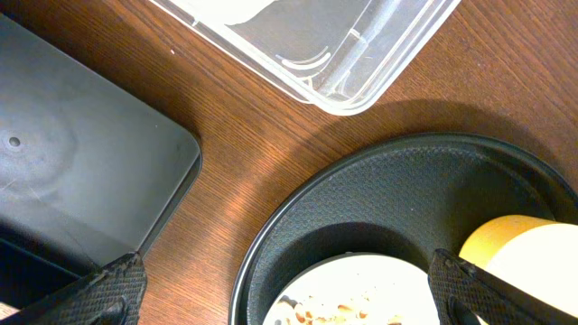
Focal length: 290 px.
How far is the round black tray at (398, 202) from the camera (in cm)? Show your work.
Real size: about 27.7 cm
Edge pixels: (246, 257), (542, 163)
Apparent size = sqrt((542 - 246)^2 + (257 - 163)^2) = 311 px
Depth = focal length * real size / apparent size = 290 * 27.7 / 311 = 25.8 cm
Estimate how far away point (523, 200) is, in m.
0.282
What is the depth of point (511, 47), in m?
0.254
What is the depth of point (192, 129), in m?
0.244
